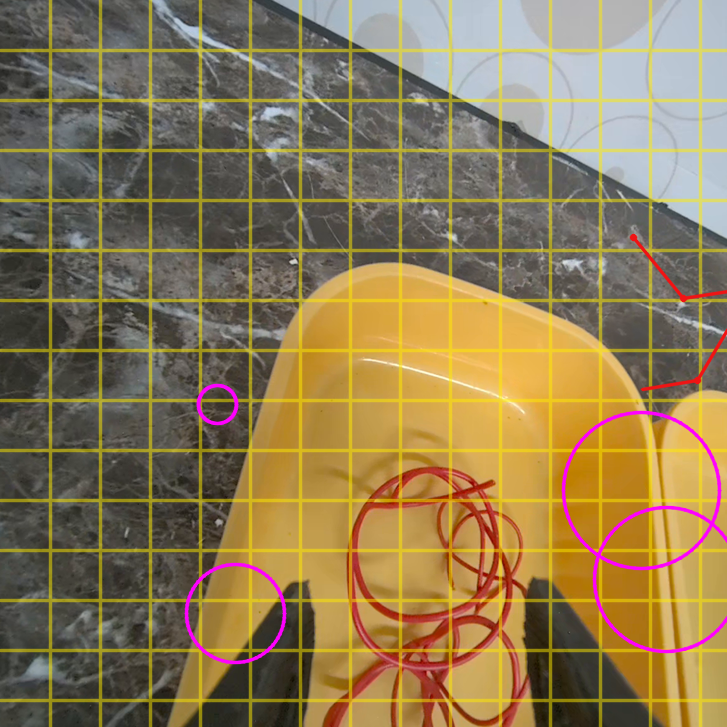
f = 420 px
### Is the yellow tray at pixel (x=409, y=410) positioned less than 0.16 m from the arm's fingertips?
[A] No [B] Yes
[B] Yes

